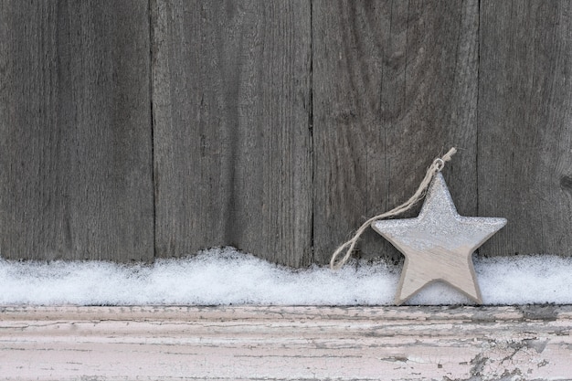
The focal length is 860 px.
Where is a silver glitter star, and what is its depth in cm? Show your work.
Position in the image: (438, 244)
Endpoints: (398, 304), (456, 209)
Span in the image = √((456 − 398)² + (304 − 209)²) = 111 px
Real span ≈ 6.8 cm
Depth = focal length × real span / span in the image = 860 × 6.8 / 111 = 52.7 cm
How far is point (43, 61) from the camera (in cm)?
55.0
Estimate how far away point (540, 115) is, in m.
0.542
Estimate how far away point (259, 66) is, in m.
0.545
